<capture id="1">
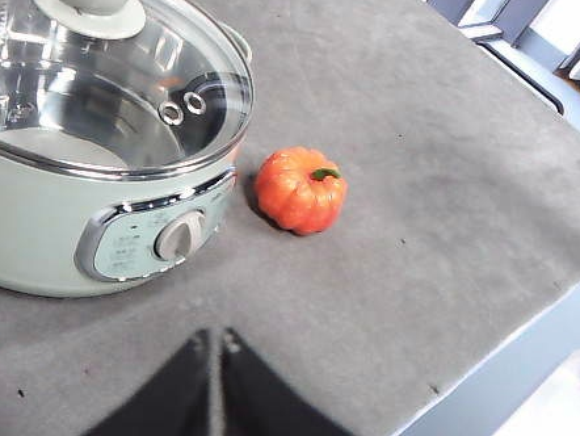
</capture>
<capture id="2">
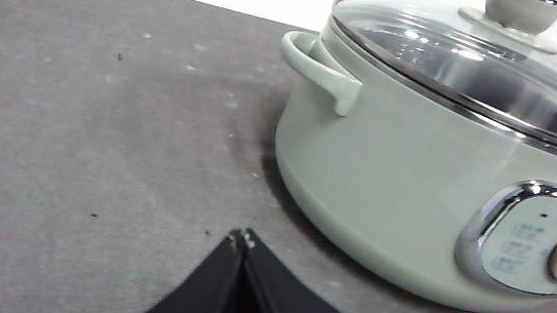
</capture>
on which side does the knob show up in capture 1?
Left
